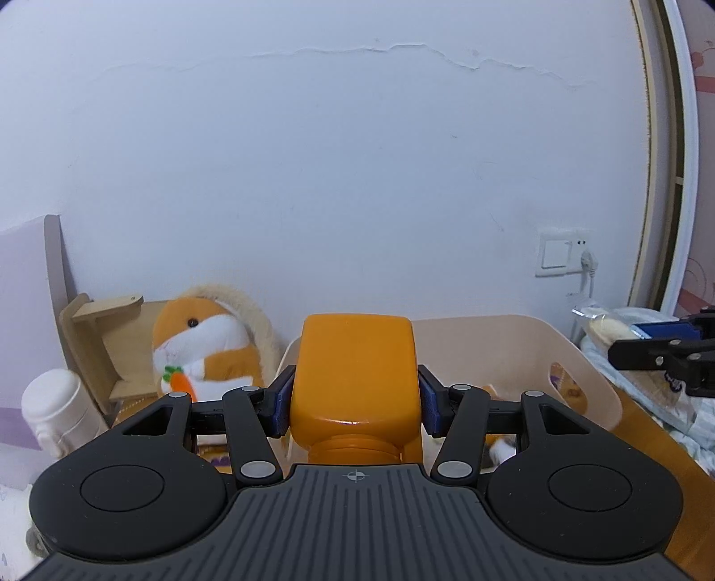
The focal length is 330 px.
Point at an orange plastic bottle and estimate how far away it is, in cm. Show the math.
Pixel: (355, 357)
Edges: (292, 389), (418, 389)
Apparent size = 418 - 292 = 126 px
Actual size: about 4.4 cm
Depth = focal length * actual size / apparent size = 330 * 4.4 / 126 = 11.5 cm
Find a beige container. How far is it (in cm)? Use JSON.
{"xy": [491, 339], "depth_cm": 38.0}
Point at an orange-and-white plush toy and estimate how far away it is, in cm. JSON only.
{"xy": [201, 349], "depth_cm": 30.7}
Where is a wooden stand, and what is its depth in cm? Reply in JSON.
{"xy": [103, 330], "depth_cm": 39.2}
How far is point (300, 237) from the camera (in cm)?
44.9
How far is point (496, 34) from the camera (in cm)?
37.6
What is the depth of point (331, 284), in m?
0.485
